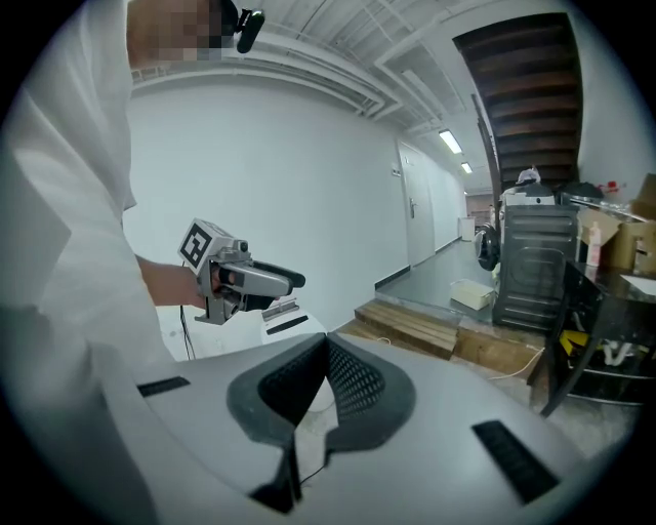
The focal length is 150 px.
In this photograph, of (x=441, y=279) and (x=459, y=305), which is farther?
(x=441, y=279)

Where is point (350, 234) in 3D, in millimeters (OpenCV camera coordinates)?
(203, -254, 1546)

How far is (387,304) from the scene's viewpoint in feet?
5.42

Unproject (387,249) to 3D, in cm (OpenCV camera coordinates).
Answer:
(75.0, -12.5, 193.0)

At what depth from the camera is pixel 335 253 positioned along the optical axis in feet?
4.80

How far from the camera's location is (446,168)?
345.9 cm

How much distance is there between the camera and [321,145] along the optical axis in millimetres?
1286

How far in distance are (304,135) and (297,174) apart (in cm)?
42.0

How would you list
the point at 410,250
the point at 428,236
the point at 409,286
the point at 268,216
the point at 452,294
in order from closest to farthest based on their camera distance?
the point at 268,216 < the point at 452,294 < the point at 409,286 < the point at 410,250 < the point at 428,236

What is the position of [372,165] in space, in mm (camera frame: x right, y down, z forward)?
(520, -1148, 1690)

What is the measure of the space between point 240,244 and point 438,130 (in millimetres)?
3481

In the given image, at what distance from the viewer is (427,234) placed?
263.6 centimetres

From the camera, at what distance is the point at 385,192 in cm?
184.6

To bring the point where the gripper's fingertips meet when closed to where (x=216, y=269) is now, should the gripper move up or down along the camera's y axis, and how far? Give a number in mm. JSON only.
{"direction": "up", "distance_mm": 39}

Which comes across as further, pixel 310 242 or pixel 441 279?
pixel 441 279

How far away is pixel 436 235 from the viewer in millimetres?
2923

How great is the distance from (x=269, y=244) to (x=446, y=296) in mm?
1757

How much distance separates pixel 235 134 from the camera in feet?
2.87

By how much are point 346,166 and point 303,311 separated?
1.46 metres

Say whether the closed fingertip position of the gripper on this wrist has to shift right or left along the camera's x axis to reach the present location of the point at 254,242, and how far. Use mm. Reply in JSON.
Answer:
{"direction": "left", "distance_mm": 544}

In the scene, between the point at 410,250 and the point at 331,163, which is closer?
the point at 331,163

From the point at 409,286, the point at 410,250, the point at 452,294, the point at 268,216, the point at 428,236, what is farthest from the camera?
the point at 428,236

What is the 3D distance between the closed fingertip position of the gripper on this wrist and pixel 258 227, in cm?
113.1

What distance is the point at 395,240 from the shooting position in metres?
2.01

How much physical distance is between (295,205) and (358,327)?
1322 millimetres

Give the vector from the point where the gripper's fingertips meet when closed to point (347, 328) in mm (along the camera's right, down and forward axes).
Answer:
(195, 676, 1430)

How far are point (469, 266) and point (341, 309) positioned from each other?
226.2cm
